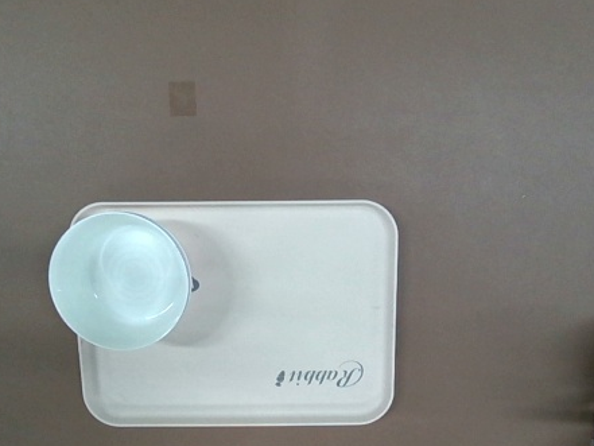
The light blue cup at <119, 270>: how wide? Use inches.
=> 4.7
